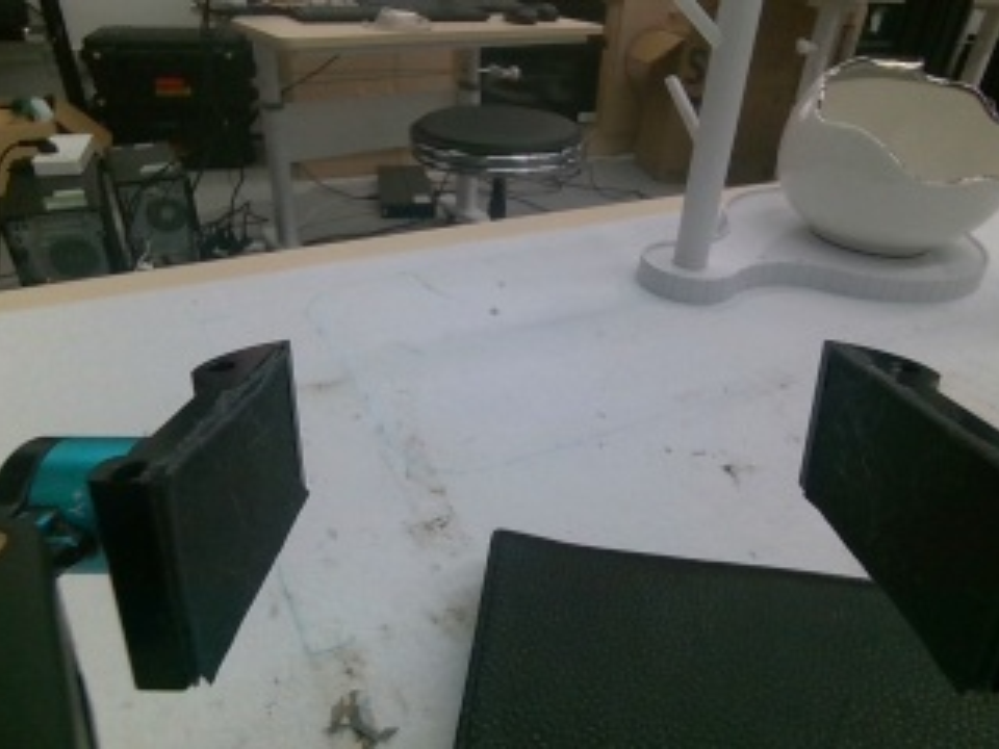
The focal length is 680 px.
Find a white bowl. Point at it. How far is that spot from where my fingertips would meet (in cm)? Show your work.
Where the fingertips would meet: pixel (551, 418), depth ~ 11.4 cm
White bowl: pixel (875, 191), depth ~ 38.9 cm
Ahead = object depth - fingertip depth = 38.9 - 11.4 = 27.5 cm
Right of the fingertips ~ 21.1 cm
Down from the fingertips ~ -11.3 cm
Total distance = sqrt(ahead**2 + right**2 + down**2) = sqrt(27.5**2 + 21.1**2 + (-11.3)**2) = 36.5 cm
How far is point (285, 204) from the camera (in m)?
1.785
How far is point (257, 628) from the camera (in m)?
0.202
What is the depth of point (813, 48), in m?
2.145
